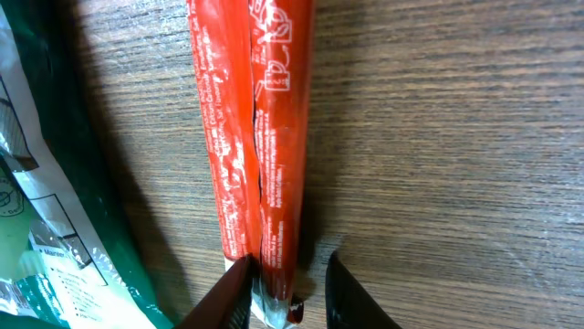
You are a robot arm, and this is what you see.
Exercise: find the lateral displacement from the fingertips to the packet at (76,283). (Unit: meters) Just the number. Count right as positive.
-0.089
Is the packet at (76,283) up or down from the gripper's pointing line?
down
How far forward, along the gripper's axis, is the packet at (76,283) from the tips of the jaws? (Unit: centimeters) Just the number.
1.9
